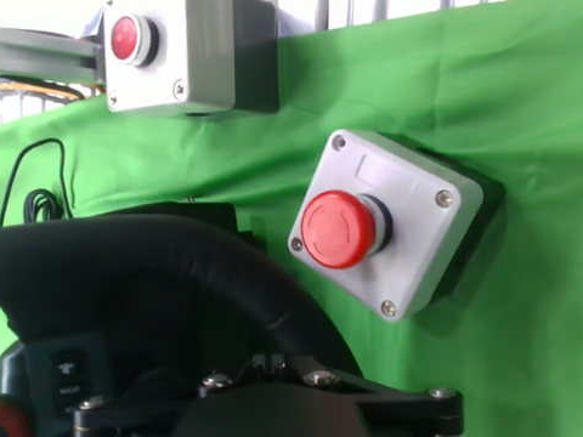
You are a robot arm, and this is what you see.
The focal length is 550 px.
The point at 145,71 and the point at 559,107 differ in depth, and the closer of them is the point at 559,107.
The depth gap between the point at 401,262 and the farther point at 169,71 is 5.6 centimetres.
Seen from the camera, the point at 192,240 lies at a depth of 23.3 centimetres.
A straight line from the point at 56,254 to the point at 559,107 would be 23.4 centimetres long.
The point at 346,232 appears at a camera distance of 22.8 centimetres.
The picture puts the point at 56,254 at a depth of 21.5 centimetres.
